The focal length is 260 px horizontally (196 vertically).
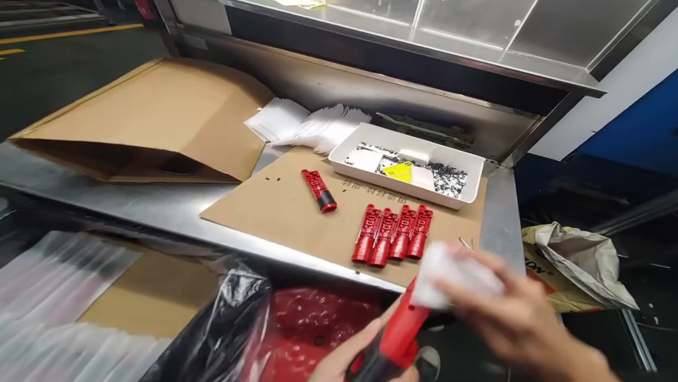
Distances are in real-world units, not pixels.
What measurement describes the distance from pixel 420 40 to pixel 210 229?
0.672 m

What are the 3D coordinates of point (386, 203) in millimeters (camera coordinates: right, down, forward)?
(117, 39, 630)

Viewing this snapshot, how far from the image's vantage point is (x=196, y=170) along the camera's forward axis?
2.217 ft

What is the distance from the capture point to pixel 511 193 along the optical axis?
0.667 m

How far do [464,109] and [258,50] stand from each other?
0.655m

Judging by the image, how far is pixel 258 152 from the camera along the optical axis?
0.723 m

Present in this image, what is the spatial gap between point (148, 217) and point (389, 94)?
68.8cm

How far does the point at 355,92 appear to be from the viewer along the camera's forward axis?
75.2 cm

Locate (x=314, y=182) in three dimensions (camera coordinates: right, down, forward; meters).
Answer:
(-0.051, -0.032, 0.671)

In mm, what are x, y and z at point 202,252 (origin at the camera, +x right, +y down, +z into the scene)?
(-290, 169, 738)

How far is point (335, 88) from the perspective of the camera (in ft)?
2.475

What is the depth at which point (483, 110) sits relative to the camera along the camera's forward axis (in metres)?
0.739

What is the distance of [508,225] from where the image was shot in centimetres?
61.3

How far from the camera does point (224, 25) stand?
0.669 metres

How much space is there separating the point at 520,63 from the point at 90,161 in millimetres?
999

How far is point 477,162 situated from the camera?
2.256ft

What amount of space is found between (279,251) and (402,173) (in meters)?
0.352
